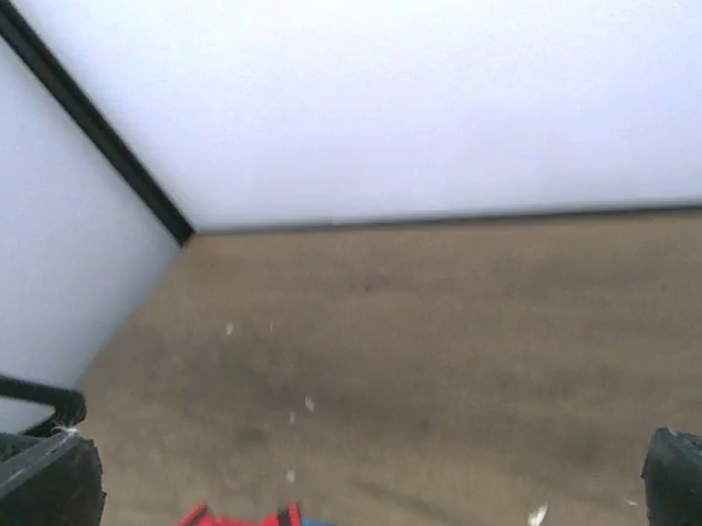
Question: For my depth test, please say which of point 14,430 and point 502,57 is the farther object.
Answer: point 14,430

Question: depth check: point 95,223 vs point 675,47, which is farther
Answer: point 95,223

Question: From this vantage point, how far off is point 57,182 (inches)? Digits only.
Answer: 31.8

